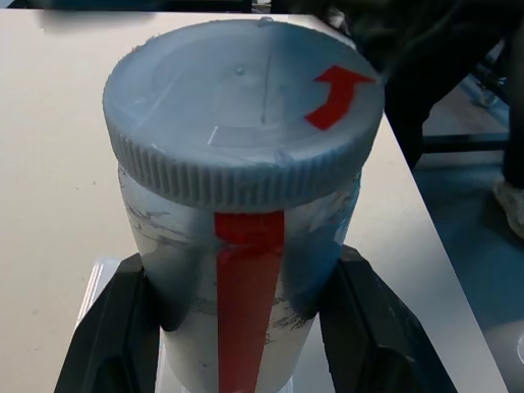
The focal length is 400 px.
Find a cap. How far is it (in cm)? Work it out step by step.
Pixel: (234, 115)
Endpoints: (107, 126), (381, 105)
Size in the image = √((381 - 107)² + (126 - 105)²) = 275 px
Real size ≈ 5.1 cm
Depth = focal length × real size / size in the image = 400 × 5.1 / 275 = 7.4 cm
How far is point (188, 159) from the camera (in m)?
0.066
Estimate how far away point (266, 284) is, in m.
0.090
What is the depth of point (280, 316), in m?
0.102
